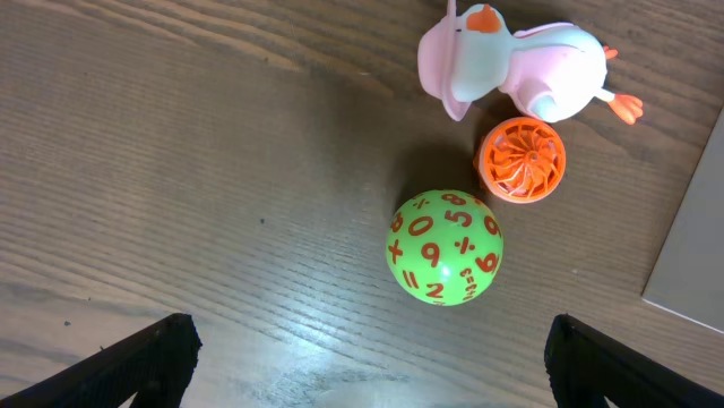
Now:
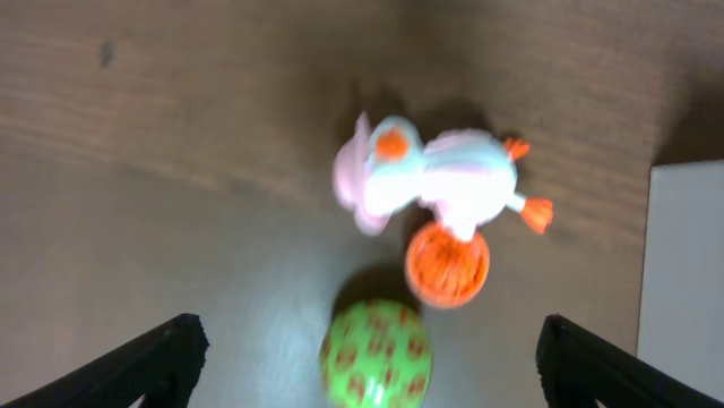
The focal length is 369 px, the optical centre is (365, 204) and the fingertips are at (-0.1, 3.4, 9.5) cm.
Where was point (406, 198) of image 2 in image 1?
[492, 80]
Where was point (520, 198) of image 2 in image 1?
[610, 93]
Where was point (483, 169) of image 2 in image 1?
[579, 54]
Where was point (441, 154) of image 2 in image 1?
[534, 38]
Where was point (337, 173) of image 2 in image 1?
[421, 53]
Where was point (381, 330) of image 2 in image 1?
[458, 205]
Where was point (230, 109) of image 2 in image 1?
out of view
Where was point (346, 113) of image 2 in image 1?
[429, 7]
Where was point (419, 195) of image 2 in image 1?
[504, 78]
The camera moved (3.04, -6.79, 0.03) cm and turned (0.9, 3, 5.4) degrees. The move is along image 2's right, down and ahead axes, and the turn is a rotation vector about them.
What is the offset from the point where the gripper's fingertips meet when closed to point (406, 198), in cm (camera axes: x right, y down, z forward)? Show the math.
Match in image 1: (492, 80)
Lens distortion: small
With the camera's turn undone = (492, 80) rotated by (-0.9, -3, -5.4) degrees = (459, 78)
Parallax in y = 78 - 198 = -120 px
Pixels from centre = 78 - 204 = -126 px
Depth = (focal length · move down - pixels from centre · move ahead) / parallax = (369 · (-6.79) - (-126) · 0.03) / (-120) = (-2505.51 - (-3.78)) / (-120) = -2501.73 / (-120) = 20.8 cm
Right of the camera = (x - centre x) · depth / focal length = (406 - 365) · 20.8 / 369 = 2.3 cm
Down from the camera = (y - centre y) · depth / focal length = (198 - 204) · 20.8 / 369 = -0.3 cm
From the fingertips = (right, down, depth) - fingertips = (2.3, -0.3, 20.8) - (-0.1, 3.4, 9.5) = (2.4, -3.7, 11.3) cm
Is that point where the fingertips would close? no
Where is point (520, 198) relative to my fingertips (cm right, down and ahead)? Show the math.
Match in image 1: (610, 93)
Lens distortion: small
With the camera's turn undone = (610, 93) rotated by (-0.9, -3, -5.4) degrees = (571, 82)
Parallax in y = 82 - 198 = -116 px
Pixels from centre = 82 - 204 = -122 px
Depth = (focal length · move down - pixels from centre · move ahead) / parallax = (369 · (-6.79) - (-122) · 0.03) / (-116) = (-2505.51 - (-3.66)) / (-116) = -2501.85 / (-116) = 21.6 cm
Right of the camera = (x - centre x) · depth / focal length = (520 - 365) · 21.6 / 369 = 9.1 cm
Down from the camera = (y - centre y) · depth / focal length = (198 - 204) · 21.6 / 369 = -0.4 cm
From the fingertips = (right, down, depth) - fingertips = (9.1, -0.4, 21.6) - (-0.1, 3.4, 9.5) = (9.2, -3.8, 12.1) cm
Is that point where the fingertips would close? no
